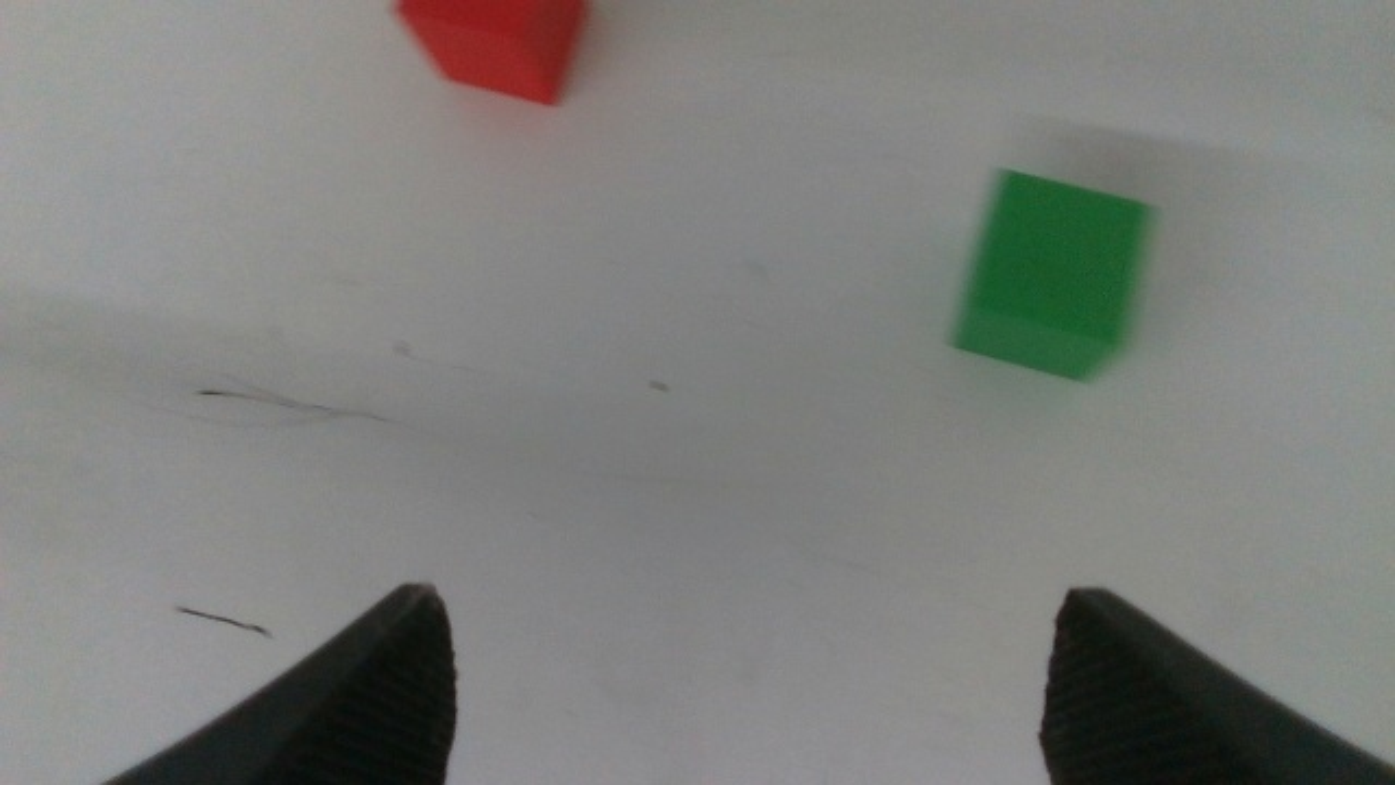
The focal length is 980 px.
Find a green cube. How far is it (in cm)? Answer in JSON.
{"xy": [1051, 275], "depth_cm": 31.1}
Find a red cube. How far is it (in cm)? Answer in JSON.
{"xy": [495, 44], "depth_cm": 36.7}
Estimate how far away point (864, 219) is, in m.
0.377
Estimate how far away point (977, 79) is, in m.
0.386
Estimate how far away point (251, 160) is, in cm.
40.8
